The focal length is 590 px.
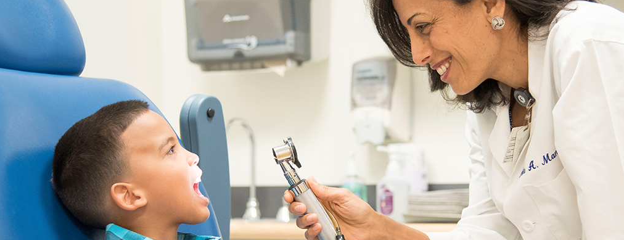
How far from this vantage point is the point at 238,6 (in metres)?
2.22

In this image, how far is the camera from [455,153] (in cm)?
224

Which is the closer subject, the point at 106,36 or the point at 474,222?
the point at 474,222

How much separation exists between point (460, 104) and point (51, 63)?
845 mm

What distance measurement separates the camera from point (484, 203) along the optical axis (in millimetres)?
1281

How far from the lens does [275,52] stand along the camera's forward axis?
217 centimetres

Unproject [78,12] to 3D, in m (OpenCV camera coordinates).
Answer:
(-0.83, -0.39, 2.14)

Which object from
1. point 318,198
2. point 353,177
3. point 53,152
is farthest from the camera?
point 353,177

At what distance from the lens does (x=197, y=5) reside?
7.44 ft

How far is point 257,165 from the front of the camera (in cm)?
247

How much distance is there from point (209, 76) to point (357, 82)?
2.29 ft

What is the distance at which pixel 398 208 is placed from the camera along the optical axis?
208cm

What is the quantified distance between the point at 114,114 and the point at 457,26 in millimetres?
589

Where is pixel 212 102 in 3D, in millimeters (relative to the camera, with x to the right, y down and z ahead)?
(-196, -35, 1176)

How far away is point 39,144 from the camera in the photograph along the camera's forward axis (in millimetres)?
883

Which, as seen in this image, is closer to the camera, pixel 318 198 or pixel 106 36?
pixel 318 198

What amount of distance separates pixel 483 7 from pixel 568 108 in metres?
0.27

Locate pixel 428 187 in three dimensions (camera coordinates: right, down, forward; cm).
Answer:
(45, 26, 226)

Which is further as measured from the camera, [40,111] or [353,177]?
[353,177]

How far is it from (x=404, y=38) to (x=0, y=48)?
0.74 meters

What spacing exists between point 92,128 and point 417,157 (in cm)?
149

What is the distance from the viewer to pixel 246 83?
2.49m

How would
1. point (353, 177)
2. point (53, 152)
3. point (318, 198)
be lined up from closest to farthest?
point (53, 152) → point (318, 198) → point (353, 177)
